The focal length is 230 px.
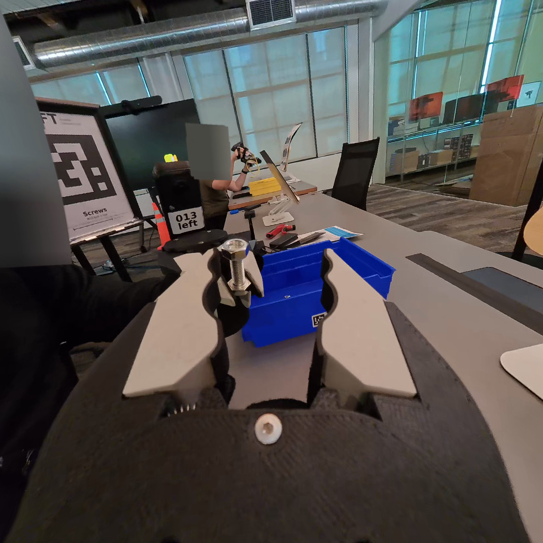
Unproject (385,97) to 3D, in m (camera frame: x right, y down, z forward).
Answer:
(2.185, -3.327, 4.361)

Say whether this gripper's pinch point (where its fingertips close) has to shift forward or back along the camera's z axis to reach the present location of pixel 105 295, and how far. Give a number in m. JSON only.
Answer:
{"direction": "forward", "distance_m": 0.232}

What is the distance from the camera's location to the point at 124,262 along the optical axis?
11.237 ft

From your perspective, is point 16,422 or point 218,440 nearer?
point 218,440

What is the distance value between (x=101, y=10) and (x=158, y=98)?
1.700 m

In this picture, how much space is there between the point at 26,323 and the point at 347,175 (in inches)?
73.01

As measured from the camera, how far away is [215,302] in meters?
0.103

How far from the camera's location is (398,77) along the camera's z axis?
4276mm

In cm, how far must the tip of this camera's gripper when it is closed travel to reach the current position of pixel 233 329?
14.7

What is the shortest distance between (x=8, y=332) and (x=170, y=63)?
5232mm

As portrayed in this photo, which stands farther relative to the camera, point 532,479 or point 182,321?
point 532,479

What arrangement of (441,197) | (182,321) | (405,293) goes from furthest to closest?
(441,197) > (405,293) > (182,321)

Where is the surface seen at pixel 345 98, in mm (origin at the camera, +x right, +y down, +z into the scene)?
(1495, -3505, 4624)

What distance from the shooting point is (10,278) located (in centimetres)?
27.4

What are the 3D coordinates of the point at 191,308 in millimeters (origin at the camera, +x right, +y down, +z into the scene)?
(-30, 14, 86)

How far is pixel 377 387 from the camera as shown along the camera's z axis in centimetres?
6.2

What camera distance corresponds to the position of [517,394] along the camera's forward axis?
288 millimetres

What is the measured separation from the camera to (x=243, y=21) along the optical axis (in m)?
3.325

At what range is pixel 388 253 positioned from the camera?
0.688m

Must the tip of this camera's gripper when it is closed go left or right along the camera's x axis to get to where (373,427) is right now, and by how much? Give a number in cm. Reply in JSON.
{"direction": "right", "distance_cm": 2.2}

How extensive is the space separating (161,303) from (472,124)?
20.831 ft

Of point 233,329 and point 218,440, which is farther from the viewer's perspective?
point 233,329

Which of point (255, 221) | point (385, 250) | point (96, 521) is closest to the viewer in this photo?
point (96, 521)

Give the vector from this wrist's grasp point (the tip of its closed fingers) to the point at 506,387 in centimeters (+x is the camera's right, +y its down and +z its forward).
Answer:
(30.6, 16.7, 14.5)

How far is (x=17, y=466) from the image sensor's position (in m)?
0.197

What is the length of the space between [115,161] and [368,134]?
5262 millimetres

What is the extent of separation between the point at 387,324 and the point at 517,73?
6725mm
